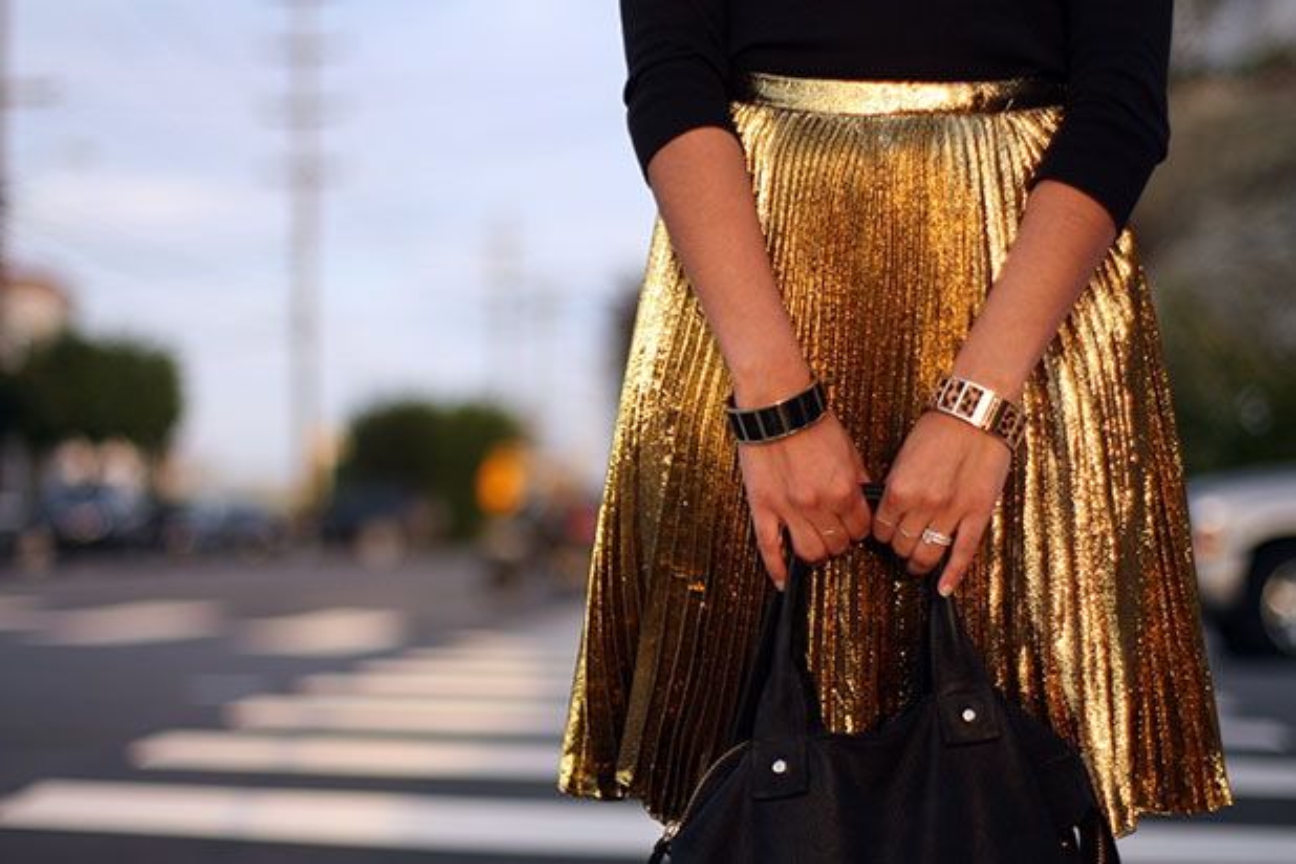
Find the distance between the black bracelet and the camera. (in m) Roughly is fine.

Around 1.5 meters.

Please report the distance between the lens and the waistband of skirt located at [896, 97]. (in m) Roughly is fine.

Around 1.6 meters.

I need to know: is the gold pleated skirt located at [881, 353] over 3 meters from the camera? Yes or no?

No.

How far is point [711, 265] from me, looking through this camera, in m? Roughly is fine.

Around 1.6 meters.

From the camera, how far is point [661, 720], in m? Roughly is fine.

Around 1.6 meters.

